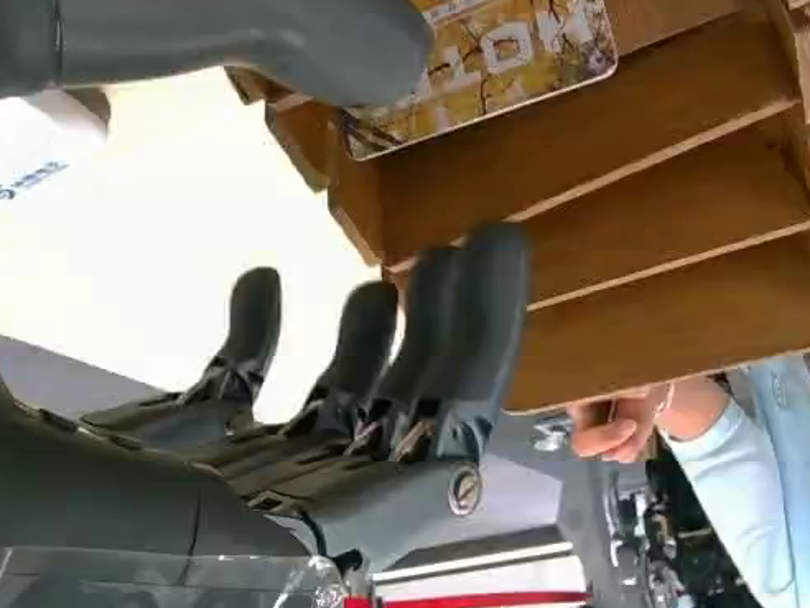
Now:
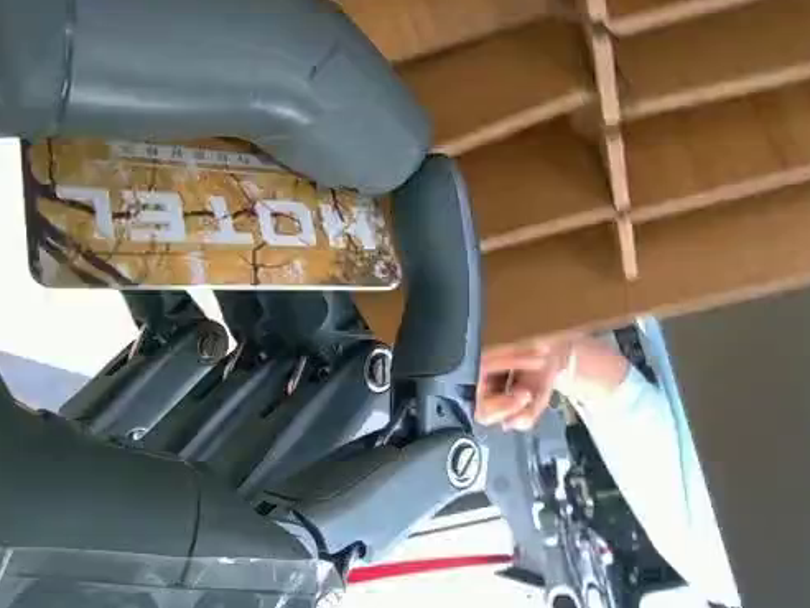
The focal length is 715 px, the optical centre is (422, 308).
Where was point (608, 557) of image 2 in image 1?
[687, 601]
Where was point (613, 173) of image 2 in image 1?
out of view
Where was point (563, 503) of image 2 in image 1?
[642, 541]
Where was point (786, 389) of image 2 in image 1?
out of view
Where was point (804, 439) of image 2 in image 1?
out of view
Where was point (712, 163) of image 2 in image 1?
out of view
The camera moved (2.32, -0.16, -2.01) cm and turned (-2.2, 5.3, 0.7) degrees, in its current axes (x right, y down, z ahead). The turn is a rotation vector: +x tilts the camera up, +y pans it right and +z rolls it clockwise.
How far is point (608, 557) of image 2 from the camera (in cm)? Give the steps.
Match in image 1: (687, 601)
Lens distortion: small
With the camera's turn undone = (687, 601) rotated by (2.2, -5.3, -0.7) degrees = (614, 559)
Shift in x = 614 − 608 = 6 px, too small to triangulate
Depth by eye ≈ 197.9 cm
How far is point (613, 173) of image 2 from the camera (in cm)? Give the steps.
Match in image 1: out of view, so can't triangulate
Depth by eye ≈ 17.4 cm
